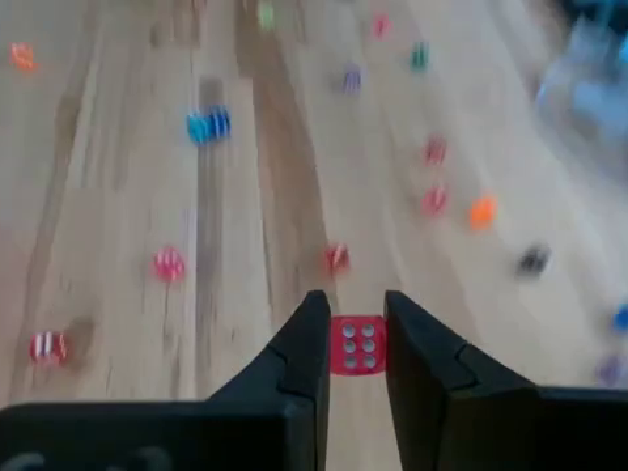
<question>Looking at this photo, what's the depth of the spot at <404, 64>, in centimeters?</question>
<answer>The spot at <404, 64> appears at a camera distance of 41.6 centimeters.</answer>
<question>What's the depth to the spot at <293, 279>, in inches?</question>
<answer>In this image, the depth of the spot at <293, 279> is roughly 11.0 inches.</answer>
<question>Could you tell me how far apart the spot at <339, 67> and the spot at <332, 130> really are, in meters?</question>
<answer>Measured in 3D, the distance from the spot at <339, 67> to the spot at <332, 130> is 0.083 meters.</answer>
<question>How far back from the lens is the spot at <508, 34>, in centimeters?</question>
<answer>Relative to the camera, the spot at <508, 34> sits at a depth of 47.1 centimeters.</answer>
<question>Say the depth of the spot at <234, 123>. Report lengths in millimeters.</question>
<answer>The spot at <234, 123> lies at roughly 342 millimeters from the camera.</answer>
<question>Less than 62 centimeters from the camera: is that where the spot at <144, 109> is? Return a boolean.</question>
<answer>true</answer>
